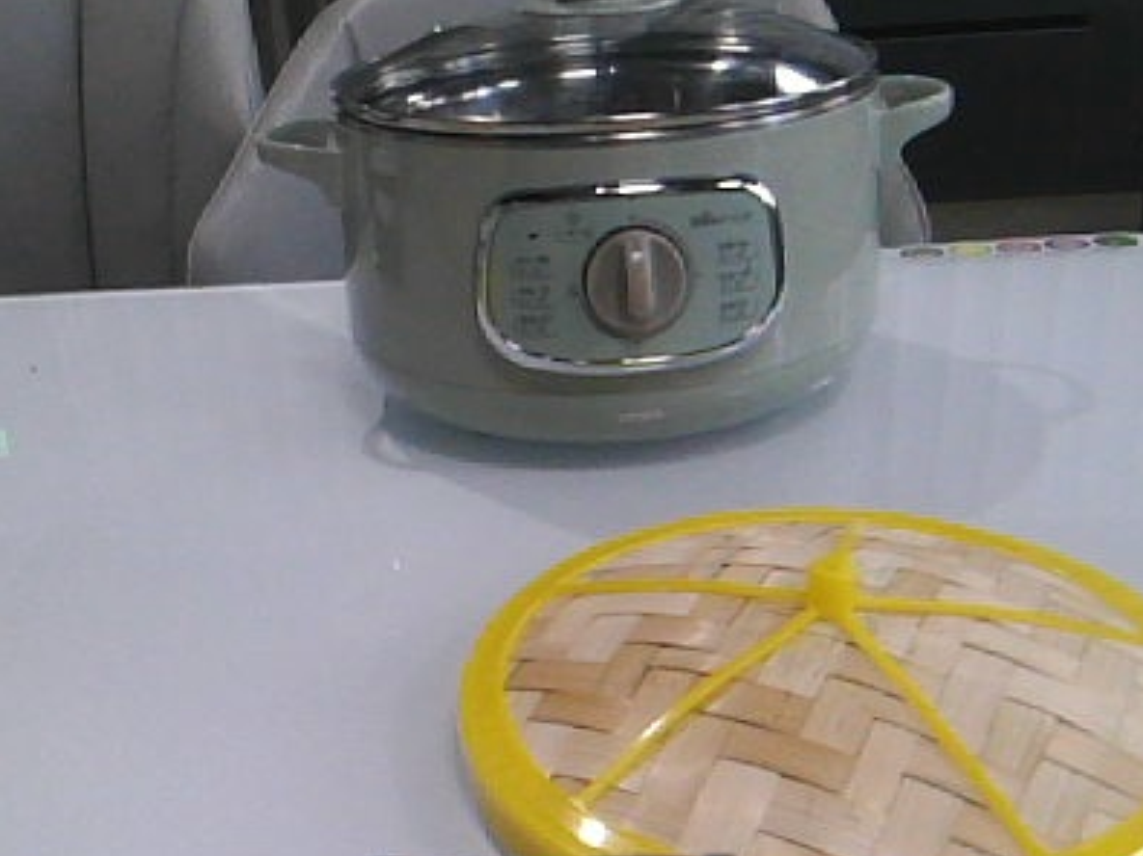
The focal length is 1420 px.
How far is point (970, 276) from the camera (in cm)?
80.8
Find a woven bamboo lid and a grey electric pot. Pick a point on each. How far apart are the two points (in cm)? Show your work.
Woven bamboo lid: at (959, 747), depth ≈ 36.9 cm
Grey electric pot: at (603, 195), depth ≈ 53.9 cm
Offset across the image ≈ 20.7 cm
Depth offset = 53.9 − 36.9 = 17.0 cm
Total distance = √(offset across the image² + depth offset²) = √(20.7² + 17.0²) = 26.8 cm
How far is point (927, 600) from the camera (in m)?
0.421
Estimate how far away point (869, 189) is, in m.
0.611
